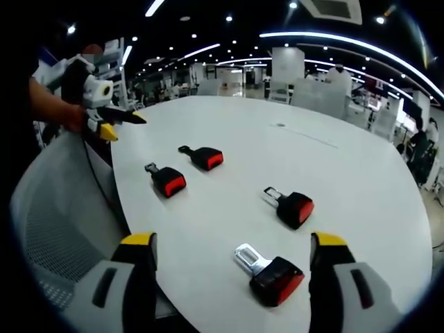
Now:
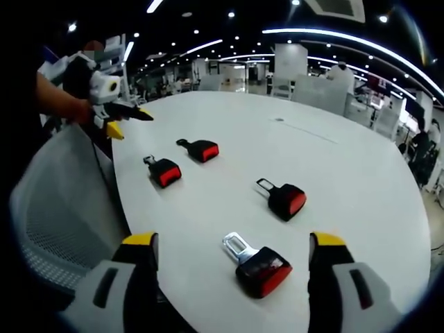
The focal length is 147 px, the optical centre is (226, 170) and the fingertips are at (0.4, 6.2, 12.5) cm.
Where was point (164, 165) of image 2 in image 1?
[167, 174]
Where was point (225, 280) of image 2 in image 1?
[237, 291]
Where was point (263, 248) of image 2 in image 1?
[276, 258]
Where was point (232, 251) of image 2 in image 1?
[245, 262]
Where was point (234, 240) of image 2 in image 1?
[246, 251]
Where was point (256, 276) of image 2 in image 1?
[271, 286]
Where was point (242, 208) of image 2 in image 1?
[251, 218]
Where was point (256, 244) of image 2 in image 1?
[268, 254]
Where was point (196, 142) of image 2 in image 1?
[199, 149]
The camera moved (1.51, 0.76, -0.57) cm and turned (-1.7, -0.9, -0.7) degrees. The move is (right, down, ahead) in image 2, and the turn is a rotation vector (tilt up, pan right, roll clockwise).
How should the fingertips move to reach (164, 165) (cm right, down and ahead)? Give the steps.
Match in image 1: (167, 174)
Lens distortion: small
With the camera's turn undone = (167, 174) rotated by (1.7, 0.9, 0.7) degrees = (170, 169)
Disparity in x = 170 - 164 = 6 px, too small to triangulate
Depth by eye ≈ 26.8 cm
Right of the camera ≈ -12.2 cm
Down from the camera ≈ -1.0 cm
From the fingertips = (right, down, depth) - fingertips = (-12.2, -1.0, 26.8) - (0.4, 6.2, 12.5) = (-12.6, -7.2, 14.3) cm
Between the fingers? no
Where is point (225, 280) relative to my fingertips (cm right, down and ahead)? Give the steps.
Match in image 1: (237, 291)
Lens distortion: too large to triangulate
Depth by eye ≈ 13.2 cm
Right of the camera ≈ -0.2 cm
Down from the camera ≈ 12.4 cm
From the fingertips = (right, down, depth) - fingertips = (-0.2, 12.4, 13.2) - (0.4, 6.2, 12.5) = (-0.6, 6.2, 0.7) cm
Between the fingers? no
